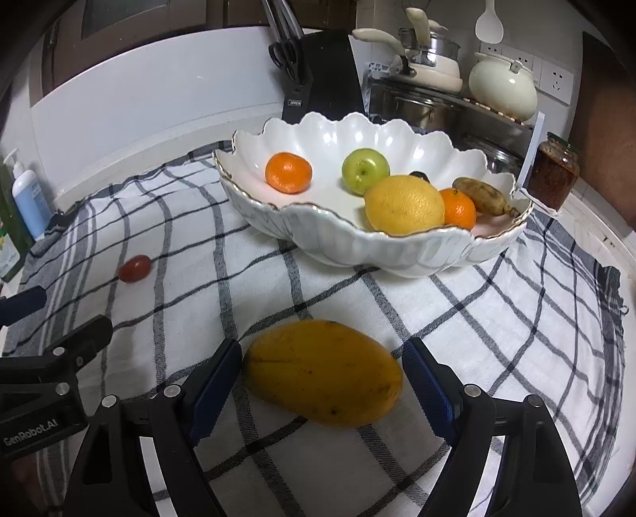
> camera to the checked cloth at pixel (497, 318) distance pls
Seen from the camera, the checked cloth at pixel (497, 318) lies at a depth of 0.149 m.
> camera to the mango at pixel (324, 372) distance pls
Seen from the camera, the mango at pixel (324, 372) lies at a depth of 0.093 m.
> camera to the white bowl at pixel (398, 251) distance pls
Seen from the camera, the white bowl at pixel (398, 251) lies at a depth of 0.115 m.
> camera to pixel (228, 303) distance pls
Seen from the camera, pixel (228, 303) lies at a depth of 0.154 m.
